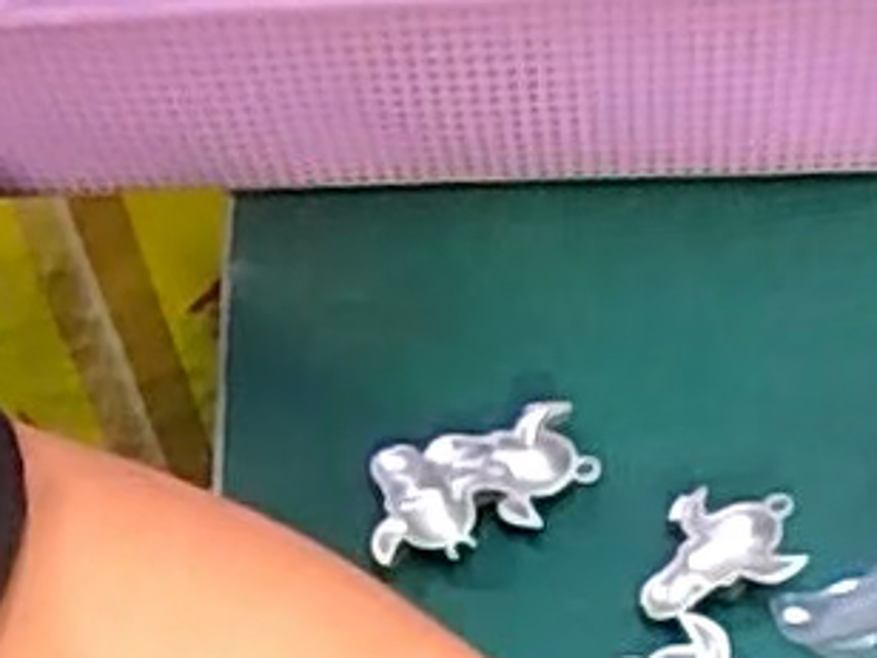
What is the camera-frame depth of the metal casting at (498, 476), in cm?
37.5
